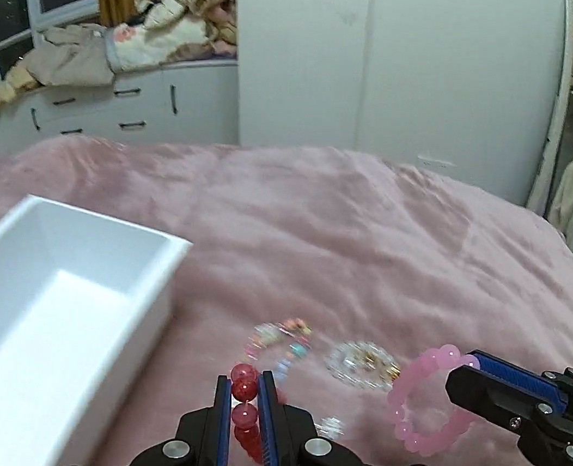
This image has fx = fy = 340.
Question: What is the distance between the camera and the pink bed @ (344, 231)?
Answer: The camera is separated from the pink bed @ (344, 231) by 400 millimetres.

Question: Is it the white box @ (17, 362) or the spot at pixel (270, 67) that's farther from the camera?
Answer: Seen from the camera, of the white box @ (17, 362) and the spot at pixel (270, 67) the further one is the spot at pixel (270, 67).

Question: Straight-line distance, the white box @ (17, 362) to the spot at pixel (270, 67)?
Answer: Between the white box @ (17, 362) and the spot at pixel (270, 67), the distance is 996 millimetres.

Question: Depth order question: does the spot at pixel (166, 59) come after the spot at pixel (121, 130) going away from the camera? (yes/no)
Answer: no

